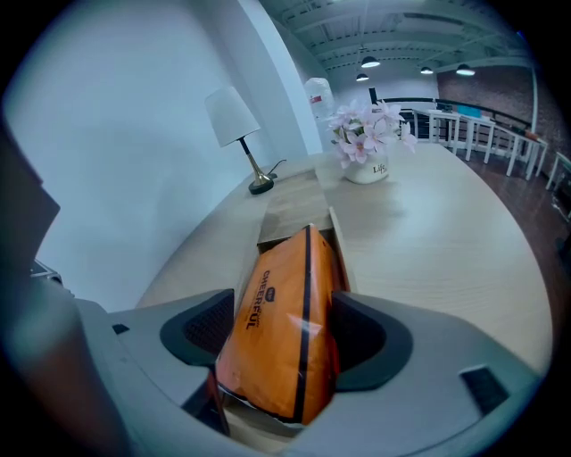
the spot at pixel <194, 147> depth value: 0.495 metres
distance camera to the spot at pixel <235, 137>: 0.379 metres
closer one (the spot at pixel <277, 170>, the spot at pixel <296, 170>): The spot at pixel <296, 170>
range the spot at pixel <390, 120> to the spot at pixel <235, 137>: 0.428 metres
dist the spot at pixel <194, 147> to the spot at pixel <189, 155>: 0.051 metres
